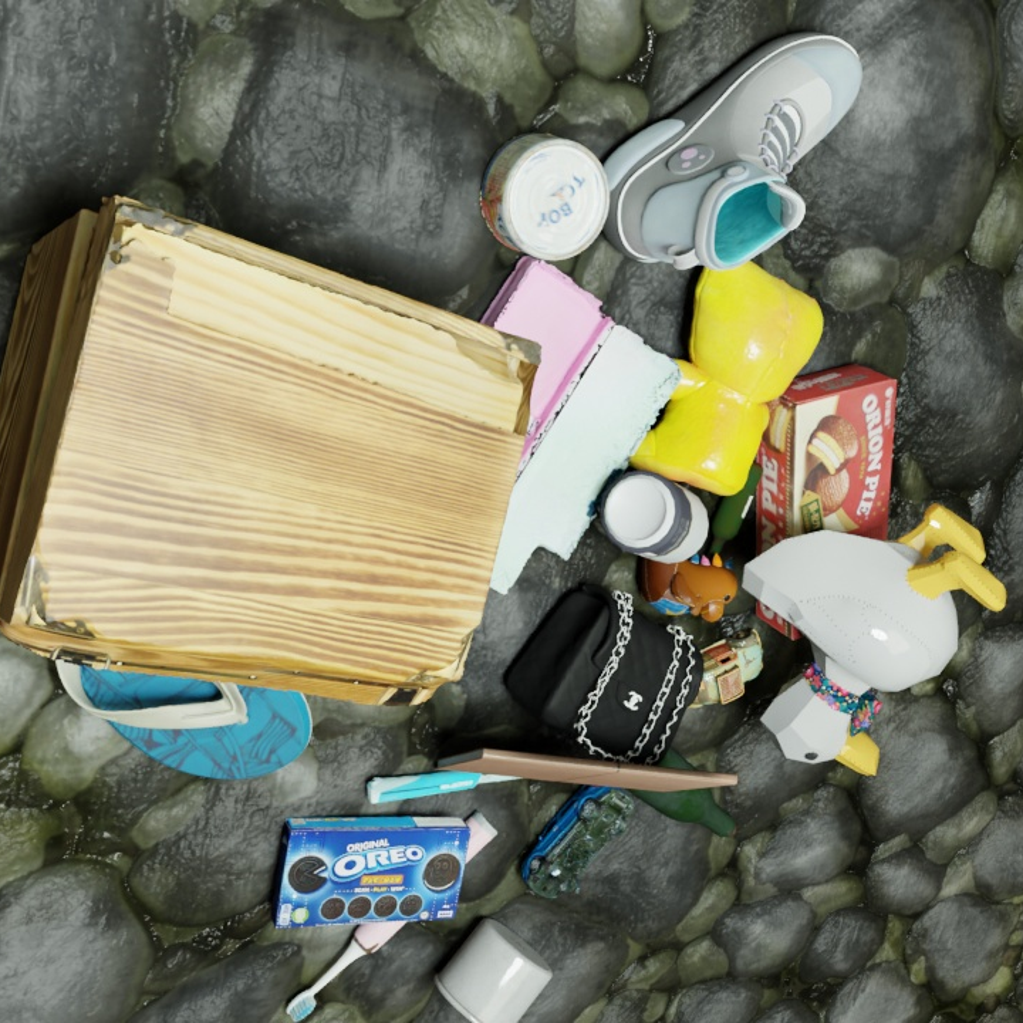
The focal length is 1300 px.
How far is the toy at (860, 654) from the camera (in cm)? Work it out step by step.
Endpoints: (872, 538), (872, 775)
True size ≈ 20.8 cm
Apparent size = 775 − 538 = 237 px
Distance from the camera = focal length × true size ÷ apparent size = 1300 × 20.8 ÷ 237 = 114.1 cm
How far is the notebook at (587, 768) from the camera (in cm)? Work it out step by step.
Endpoints: (451, 757), (735, 785)
True size ≈ 23.2 cm
Apparent size = √((735 − 451)² + (785 − 757)²) = 285 px
Distance from the camera = focal length × true size ÷ apparent size = 1300 × 23.2 ÷ 285 = 105.8 cm
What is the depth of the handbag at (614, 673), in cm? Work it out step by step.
Endpoints: (535, 628), (679, 725)
True size ≈ 14.6 cm
Apparent size = √((679 − 535)² + (725 − 628)²) = 174 px
Distance from the camera = focal length × true size ÷ apparent size = 1300 × 14.6 ÷ 174 = 109.1 cm
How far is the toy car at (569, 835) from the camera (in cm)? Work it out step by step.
Endpoints: (618, 789), (534, 894)
True size ≈ 12.1 cm
Apparent size = √((618 − 534)² + (894 − 789)²) = 134 px
Distance from the camera = focal length × true size ÷ apparent size = 1300 × 12.1 ÷ 134 = 117.4 cm
